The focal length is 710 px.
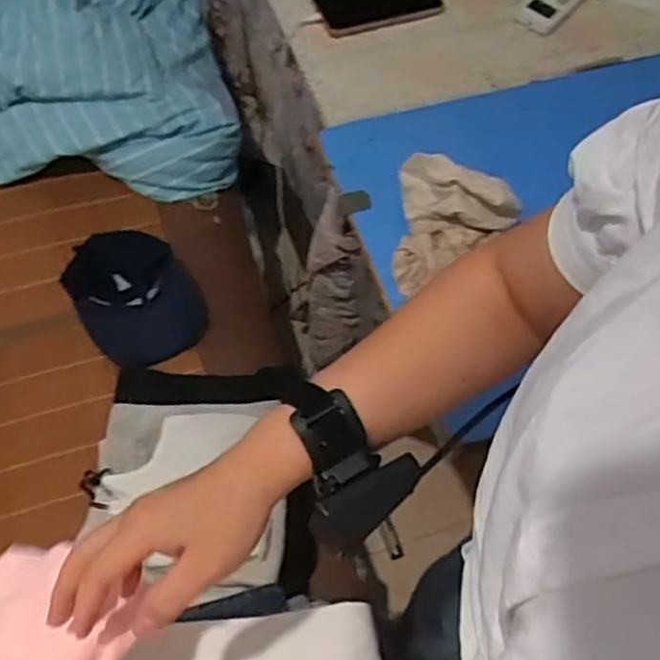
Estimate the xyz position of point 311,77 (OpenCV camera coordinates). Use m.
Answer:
(-0.024, -0.322, 0.919)

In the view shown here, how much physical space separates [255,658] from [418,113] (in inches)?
23.41

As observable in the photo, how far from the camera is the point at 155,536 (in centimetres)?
37.9

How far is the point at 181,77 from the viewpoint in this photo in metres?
1.256

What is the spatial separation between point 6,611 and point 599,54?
0.925 metres

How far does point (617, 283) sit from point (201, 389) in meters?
0.747

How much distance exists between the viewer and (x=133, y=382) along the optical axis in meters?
0.985

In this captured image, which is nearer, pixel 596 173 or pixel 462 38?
pixel 596 173

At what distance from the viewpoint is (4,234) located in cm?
120.0

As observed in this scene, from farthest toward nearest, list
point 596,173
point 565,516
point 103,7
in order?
1. point 103,7
2. point 596,173
3. point 565,516

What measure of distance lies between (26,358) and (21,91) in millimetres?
426

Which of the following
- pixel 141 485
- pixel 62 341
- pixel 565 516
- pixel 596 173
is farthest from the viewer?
pixel 62 341

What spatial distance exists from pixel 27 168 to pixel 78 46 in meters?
0.212

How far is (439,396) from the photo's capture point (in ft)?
1.400

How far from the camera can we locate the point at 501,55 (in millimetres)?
924

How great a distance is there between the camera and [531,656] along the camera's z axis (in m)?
0.252

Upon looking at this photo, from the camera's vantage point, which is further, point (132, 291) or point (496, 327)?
point (132, 291)

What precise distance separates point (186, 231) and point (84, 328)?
0.294m

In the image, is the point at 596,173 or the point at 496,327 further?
the point at 496,327

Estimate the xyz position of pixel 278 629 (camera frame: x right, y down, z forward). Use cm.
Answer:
(-3.8, 22.4, 52.7)

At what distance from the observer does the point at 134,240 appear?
110.8 centimetres

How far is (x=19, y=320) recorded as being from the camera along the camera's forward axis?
1.075m

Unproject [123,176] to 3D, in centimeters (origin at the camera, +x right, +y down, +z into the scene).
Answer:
(-34.5, -25.6, 120.4)
